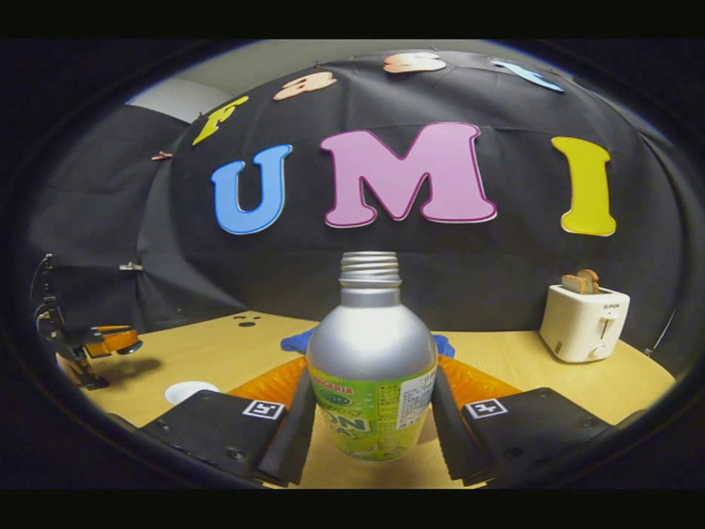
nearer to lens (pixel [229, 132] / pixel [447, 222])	pixel [447, 222]
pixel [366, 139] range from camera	47 centimetres
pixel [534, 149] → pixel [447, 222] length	31 centimetres
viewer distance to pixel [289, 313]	68 centimetres
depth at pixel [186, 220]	64 centimetres
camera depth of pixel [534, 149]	34 centimetres
